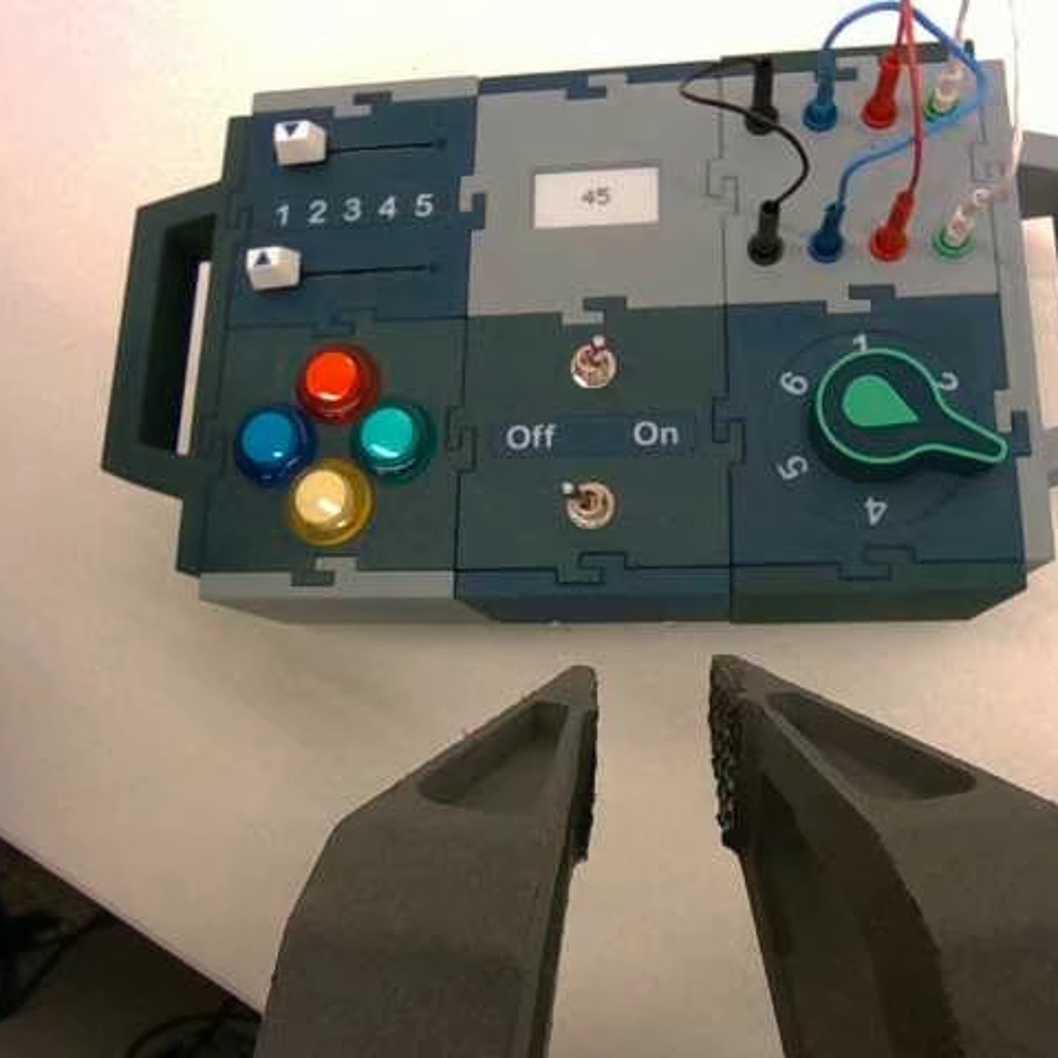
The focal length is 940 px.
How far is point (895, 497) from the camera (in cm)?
32.3
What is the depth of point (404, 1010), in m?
0.069
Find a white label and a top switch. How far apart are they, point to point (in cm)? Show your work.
White label: at (602, 197), depth ≈ 36.5 cm
Top switch: at (298, 133), depth ≈ 37.4 cm
Gap across the image ≈ 12.5 cm
Depth gap = 37.4 − 36.5 = 0.9 cm
Total distance = √(gap across the image² + depth gap²) = √(12.5² + 0.9²) = 12.5 cm
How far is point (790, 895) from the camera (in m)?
0.112
